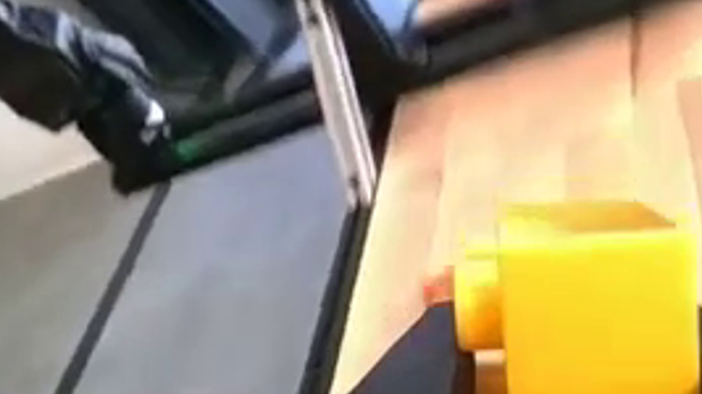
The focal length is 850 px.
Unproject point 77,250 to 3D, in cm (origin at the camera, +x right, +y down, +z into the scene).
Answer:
(-81.0, 16.3, 273.1)

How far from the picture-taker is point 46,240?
2.90 metres

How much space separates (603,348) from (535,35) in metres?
0.55

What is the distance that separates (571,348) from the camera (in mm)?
82

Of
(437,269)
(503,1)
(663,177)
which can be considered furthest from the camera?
(503,1)

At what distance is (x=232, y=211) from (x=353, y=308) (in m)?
1.92

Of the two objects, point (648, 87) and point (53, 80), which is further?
point (53, 80)

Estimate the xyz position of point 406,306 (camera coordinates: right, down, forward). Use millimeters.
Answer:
(34, 63, 494)

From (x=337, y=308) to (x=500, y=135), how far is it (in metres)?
0.16

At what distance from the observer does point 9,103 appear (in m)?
0.73

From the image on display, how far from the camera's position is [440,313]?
0.332 ft

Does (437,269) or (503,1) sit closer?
(437,269)

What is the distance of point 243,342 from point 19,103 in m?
1.30

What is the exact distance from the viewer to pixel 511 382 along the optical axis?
84mm

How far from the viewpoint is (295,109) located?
717mm

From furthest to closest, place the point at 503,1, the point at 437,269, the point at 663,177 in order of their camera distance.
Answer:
the point at 503,1 > the point at 437,269 > the point at 663,177

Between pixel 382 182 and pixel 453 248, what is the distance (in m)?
0.10

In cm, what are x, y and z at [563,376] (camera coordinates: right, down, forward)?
(2.1, 1.8, 8.3)

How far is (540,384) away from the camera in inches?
3.28

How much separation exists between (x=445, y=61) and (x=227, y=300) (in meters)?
1.57

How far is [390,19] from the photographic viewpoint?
25.71 inches

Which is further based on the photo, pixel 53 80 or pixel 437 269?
pixel 53 80

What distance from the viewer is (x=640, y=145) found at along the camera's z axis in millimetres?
481
